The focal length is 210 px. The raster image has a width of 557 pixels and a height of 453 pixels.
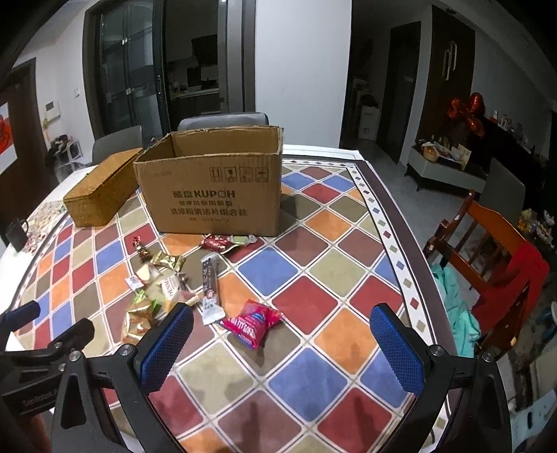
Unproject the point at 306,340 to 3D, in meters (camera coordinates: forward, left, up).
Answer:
(0.236, -0.029, -0.120)

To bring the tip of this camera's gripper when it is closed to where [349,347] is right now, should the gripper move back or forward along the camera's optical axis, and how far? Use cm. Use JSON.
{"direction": "forward", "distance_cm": 9.8}

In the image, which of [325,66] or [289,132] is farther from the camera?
[289,132]

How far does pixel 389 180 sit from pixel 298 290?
224.5 cm

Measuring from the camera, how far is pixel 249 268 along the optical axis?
12.35 inches

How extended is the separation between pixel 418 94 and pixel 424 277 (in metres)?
2.56

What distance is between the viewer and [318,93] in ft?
3.73

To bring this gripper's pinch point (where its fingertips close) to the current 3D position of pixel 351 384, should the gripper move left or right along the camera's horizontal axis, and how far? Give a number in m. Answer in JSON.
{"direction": "right", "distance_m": 0.077}

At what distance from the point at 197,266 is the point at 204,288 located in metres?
0.06

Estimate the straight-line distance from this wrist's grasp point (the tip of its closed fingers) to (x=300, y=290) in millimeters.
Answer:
164

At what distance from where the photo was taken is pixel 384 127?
107.48 inches

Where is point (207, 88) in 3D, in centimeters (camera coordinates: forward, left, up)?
(277.6, 124.4, 252.9)

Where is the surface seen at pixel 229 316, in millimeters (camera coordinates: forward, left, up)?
(257, 67, -97)

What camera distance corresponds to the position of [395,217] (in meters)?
0.41

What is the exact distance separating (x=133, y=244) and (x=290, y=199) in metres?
0.33

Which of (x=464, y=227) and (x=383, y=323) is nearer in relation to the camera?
(x=383, y=323)

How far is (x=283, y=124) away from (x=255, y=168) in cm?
124.4

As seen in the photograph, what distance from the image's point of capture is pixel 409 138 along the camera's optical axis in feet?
6.71

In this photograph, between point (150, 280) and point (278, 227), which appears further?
point (278, 227)

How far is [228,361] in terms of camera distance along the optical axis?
0.699 feet

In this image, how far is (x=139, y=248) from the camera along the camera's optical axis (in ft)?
1.03

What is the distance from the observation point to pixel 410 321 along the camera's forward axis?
0.25 meters

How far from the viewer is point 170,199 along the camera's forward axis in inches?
11.98

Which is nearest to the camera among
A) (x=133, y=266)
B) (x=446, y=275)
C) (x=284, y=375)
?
(x=284, y=375)

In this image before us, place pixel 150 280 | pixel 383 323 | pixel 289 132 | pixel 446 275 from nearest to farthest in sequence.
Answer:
pixel 383 323 → pixel 150 280 → pixel 446 275 → pixel 289 132

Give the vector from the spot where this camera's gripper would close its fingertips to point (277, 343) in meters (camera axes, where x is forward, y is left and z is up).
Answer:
(0.104, 0.006, -0.085)

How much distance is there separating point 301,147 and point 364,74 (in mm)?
3535
